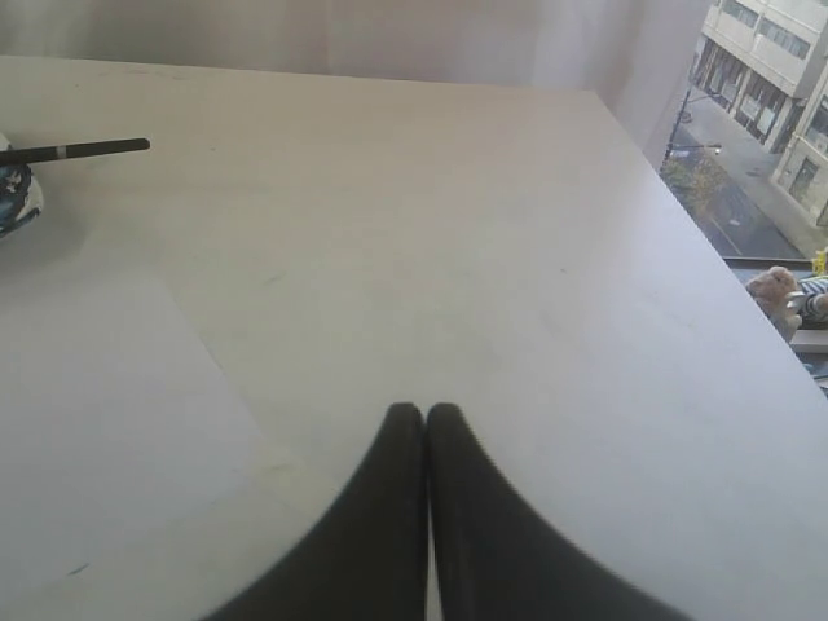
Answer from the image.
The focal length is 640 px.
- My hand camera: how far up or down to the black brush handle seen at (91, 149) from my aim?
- 0.005m up.
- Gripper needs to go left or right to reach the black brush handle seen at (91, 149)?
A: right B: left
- B
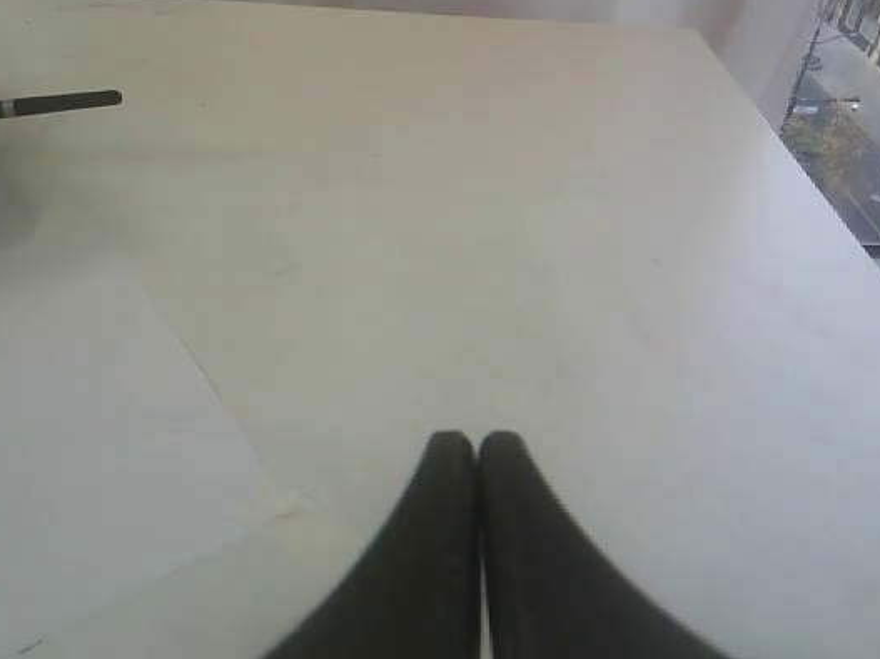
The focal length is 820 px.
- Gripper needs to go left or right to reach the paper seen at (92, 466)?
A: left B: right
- A
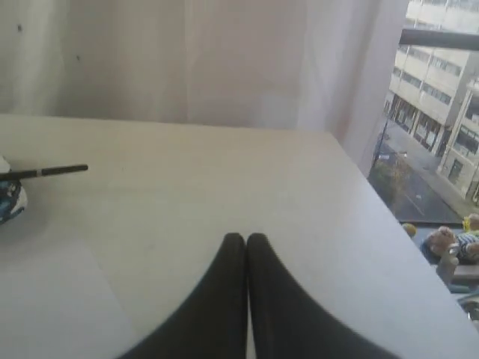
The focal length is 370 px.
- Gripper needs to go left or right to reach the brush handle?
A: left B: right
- A
